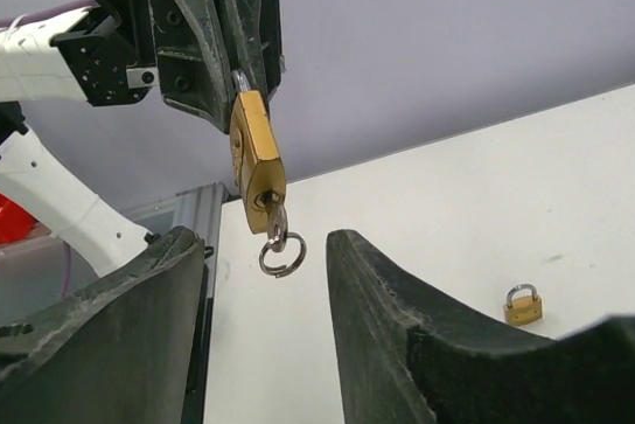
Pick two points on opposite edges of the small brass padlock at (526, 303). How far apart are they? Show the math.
Physical size: about 3.6 cm
Edges: (503, 306), (540, 302)
Size in the image = sqrt((540 - 503)^2 + (306 - 302)^2) = 37 px
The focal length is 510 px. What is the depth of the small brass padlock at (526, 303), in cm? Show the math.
Depth = focal length * physical size / size in the image = 510 * 3.6 / 37 = 49.6 cm
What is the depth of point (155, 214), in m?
0.901
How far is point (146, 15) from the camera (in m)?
0.246
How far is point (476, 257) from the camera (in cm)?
60.7
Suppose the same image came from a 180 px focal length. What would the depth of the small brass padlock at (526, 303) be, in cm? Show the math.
Depth = focal length * physical size / size in the image = 180 * 3.6 / 37 = 17.5 cm
